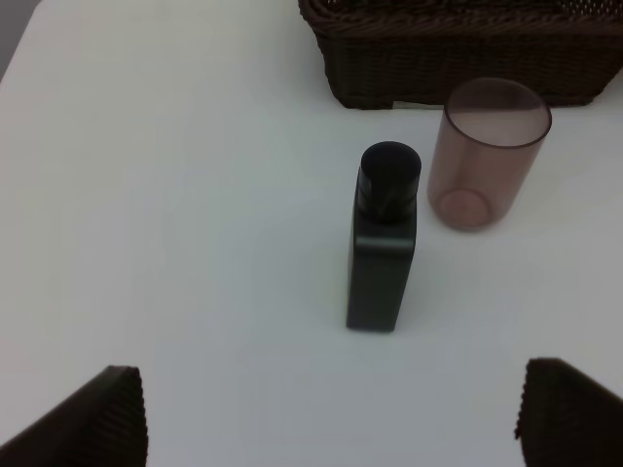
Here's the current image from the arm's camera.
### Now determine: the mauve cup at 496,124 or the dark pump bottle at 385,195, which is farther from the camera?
The more distant is the mauve cup.

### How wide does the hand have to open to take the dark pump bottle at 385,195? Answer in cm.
Just about 3.4 centimeters.

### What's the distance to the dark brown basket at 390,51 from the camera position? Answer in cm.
About 44.5 centimeters.

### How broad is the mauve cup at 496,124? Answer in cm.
Looks like 6.3 centimeters.

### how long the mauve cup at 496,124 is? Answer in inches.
About 4.2 inches, I think.

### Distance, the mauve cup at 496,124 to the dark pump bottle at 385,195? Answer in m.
It's about 0.145 meters.

